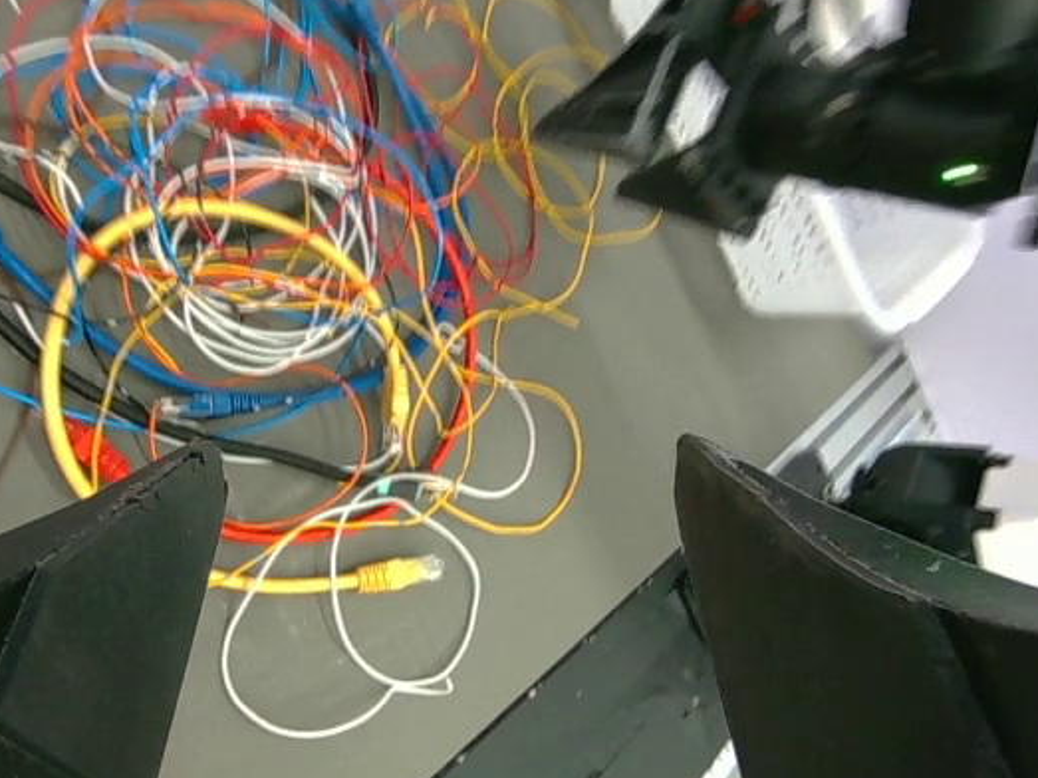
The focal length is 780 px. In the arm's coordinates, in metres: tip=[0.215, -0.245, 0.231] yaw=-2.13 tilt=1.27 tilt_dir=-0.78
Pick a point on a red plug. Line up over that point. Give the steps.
Red plug: at (80, 435)
Spot straight below the gripper: (152, 543)
Gap right in the picture ≈ -0.035 m
Gap up in the picture ≈ 0.039 m
Picture right, in the arm's axes = (cos(yaw), sin(yaw)) = (cos(-2.13), sin(-2.13)) = (-0.531, -0.848)
Picture up, in the arm's axes = (-sin(yaw), cos(yaw)) = (0.848, -0.531)
Move = gap right * picture right + gap up * picture up = -0.035 * (-0.531, -0.848) + 0.039 * (0.848, -0.531) = (0.052, 0.009) m
Goal = tip + move = (0.215, -0.245) + (0.052, 0.009) = (0.267, -0.236) m
Length of the move = sqrt(0.052^2 + 0.009^2) = 0.053 m
Lined up already (within 0.02 m)? 0.053 >= 0.02, so no
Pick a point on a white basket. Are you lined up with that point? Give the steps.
White basket: at (830, 251)
Spot straight below the gripper: (152, 543)
Gap right in the picture ≈ 0.384 m
Gap up in the picture ≈ 0.201 m
Picture right, in the arm's axes = (cos(yaw), sin(yaw)) = (cos(-2.13), sin(-2.13)) = (-0.531, -0.848)
Picture up, in the arm's axes = (-sin(yaw), cos(yaw)) = (0.848, -0.531)
Move = gap right * picture right + gap up * picture up = 0.384 * (-0.531, -0.848) + 0.201 * (0.848, -0.531) = (-0.033, -0.432) m
Goal = tip + move = (0.215, -0.245) + (-0.033, -0.432) = (0.182, -0.677) m
Length of the move = sqrt((-0.033)^2 + (-0.432)^2) = 0.433 m
Lined up (within 0.02 m)? 0.433 >= 0.02, so no
